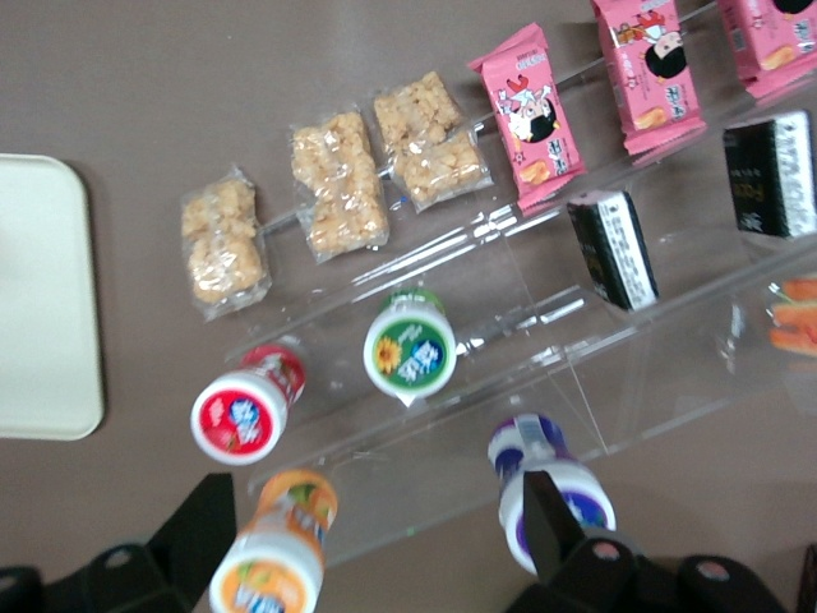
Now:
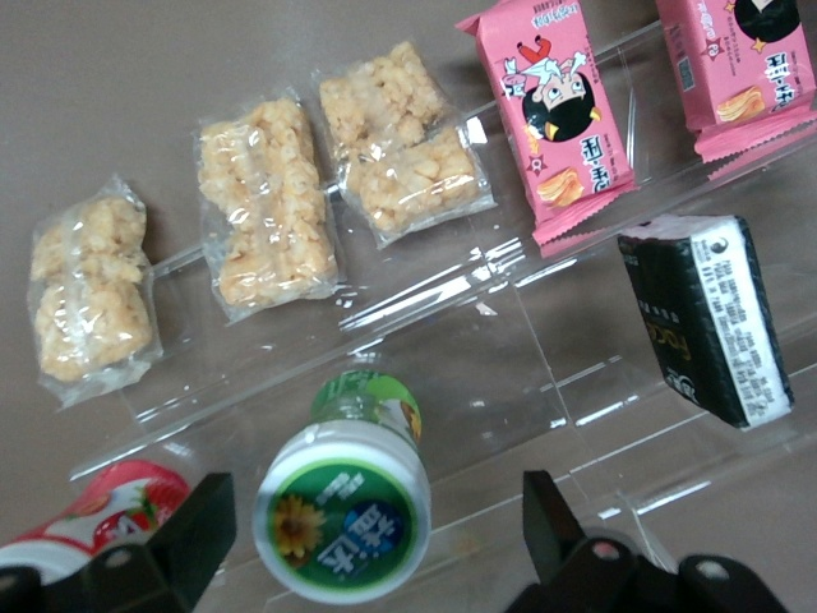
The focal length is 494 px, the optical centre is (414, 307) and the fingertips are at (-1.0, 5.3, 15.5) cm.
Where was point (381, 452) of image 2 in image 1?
[431, 315]
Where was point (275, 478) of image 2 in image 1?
[375, 329]
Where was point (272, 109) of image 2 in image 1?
[344, 119]
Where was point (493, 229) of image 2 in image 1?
[492, 199]
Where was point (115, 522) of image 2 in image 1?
[272, 372]
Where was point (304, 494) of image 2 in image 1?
[391, 337]
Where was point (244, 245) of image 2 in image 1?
[326, 211]
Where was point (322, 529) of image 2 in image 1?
[400, 356]
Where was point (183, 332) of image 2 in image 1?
[277, 273]
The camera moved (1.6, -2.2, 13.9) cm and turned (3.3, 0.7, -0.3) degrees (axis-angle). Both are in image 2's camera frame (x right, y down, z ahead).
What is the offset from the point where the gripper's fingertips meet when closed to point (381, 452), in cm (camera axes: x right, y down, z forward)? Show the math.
Match in image 1: (431, 315)
Lens distortion: small
With the camera's turn undone = (431, 315) rotated by (-3.3, -0.7, 0.3) degrees = (425, 344)
Parallax in y = 344 - 452 = -108 px
Pixels from centre = 344 - 307 = 37 px
Depth = (focal length * move down - pixels from centre * move ahead) / parallax = (494 * (-2.2) - 37 * 13.9) / (-108) = (-1086.8 - 514.3) / (-108) = -1601.1 / (-108) = 14.8 cm
Right of the camera = (x - centre x) * depth / focal length = (381 - 414) * 14.8 / 494 = -1.0 cm
Down from the camera = (y - centre y) * depth / focal length = (452 - 307) * 14.8 / 494 = 4.3 cm
From the fingertips = (right, down, depth) - fingertips = (-1.0, 4.3, 14.8) - (-1.0, 5.3, 15.5) = (0.0, -1.0, -0.7) cm
Would the fingertips close on that exact spot? maybe
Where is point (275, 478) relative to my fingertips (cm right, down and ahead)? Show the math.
Match in image 1: (375, 329)
Lens distortion: small
With the camera's turn undone = (375, 329) rotated by (-3.3, -0.7, 0.3) degrees = (369, 357)
Parallax in y = 357 - 478 = -121 px
Pixels from centre = 357 - 307 = 50 px
Depth = (focal length * move down - pixels from centre * move ahead) / parallax = (494 * (-2.2) - 50 * 13.9) / (-121) = (-1086.8 - 695) / (-121) = -1781.8 / (-121) = 14.7 cm
Right of the camera = (x - centre x) * depth / focal length = (275 - 414) * 14.7 / 494 = -4.1 cm
Down from the camera = (y - centre y) * depth / focal length = (478 - 307) * 14.7 / 494 = 5.1 cm
From the fingertips = (right, down, depth) - fingertips = (-4.1, 5.1, 14.7) - (-1.0, 5.3, 15.5) = (-3.1, -0.2, -0.8) cm
Would the fingertips close on that exact spot? maybe
